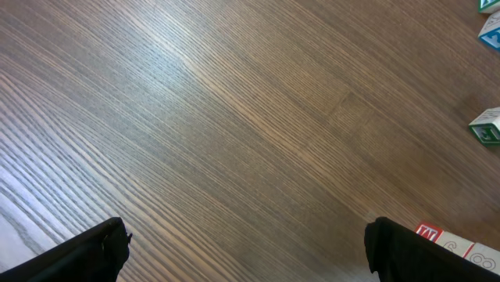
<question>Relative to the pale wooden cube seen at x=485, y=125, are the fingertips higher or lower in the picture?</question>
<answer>The fingertips are lower in the picture.</answer>
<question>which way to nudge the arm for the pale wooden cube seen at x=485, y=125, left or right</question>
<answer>Right, that's it.</answer>
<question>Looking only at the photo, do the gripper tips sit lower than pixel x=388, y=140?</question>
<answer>Yes.</answer>
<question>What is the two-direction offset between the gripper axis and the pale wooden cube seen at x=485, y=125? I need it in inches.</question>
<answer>Shift 10.0 inches to the right and 1.3 inches down.</answer>
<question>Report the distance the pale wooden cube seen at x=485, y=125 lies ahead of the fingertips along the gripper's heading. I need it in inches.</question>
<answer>7.1 inches from the fingertips.</answer>
